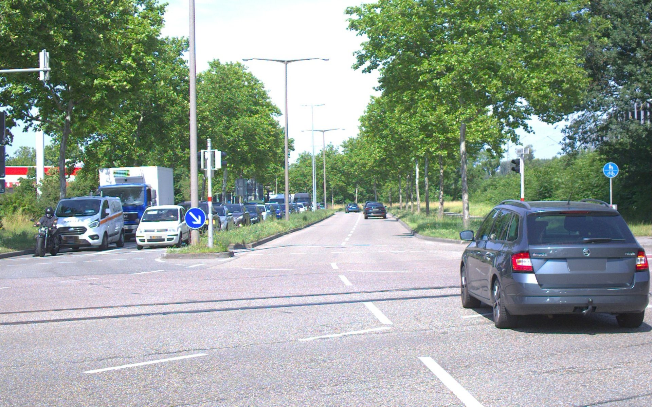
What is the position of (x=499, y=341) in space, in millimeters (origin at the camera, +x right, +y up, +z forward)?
(1868, -1495, 12357)

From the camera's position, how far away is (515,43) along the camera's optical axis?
44.9m

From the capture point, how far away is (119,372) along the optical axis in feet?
33.1

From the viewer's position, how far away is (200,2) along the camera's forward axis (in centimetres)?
3323

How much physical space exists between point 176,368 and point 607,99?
44.8 metres

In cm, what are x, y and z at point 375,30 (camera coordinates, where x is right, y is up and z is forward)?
(226, 732, 5062)

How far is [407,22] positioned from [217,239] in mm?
13892

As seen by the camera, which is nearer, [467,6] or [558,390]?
[558,390]

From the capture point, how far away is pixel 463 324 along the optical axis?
549 inches

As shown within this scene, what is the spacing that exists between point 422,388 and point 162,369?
244 centimetres

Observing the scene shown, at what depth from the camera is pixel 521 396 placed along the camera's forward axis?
8.78 metres

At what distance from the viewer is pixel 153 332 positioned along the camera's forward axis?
1330cm

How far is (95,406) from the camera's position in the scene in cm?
845

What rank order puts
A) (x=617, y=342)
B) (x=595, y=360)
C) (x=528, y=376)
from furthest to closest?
(x=617, y=342) → (x=595, y=360) → (x=528, y=376)

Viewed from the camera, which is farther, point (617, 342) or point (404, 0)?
point (404, 0)

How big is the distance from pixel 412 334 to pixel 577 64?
1401 inches

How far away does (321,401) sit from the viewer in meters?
8.65

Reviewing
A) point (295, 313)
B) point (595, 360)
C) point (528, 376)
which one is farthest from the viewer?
point (295, 313)

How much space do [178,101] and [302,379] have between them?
187 ft

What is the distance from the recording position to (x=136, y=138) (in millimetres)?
63996

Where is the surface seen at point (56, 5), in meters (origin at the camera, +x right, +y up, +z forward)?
(-8.70, 6.28, 37.90)

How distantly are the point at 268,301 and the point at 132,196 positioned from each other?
35445 mm

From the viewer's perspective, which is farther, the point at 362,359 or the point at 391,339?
the point at 391,339
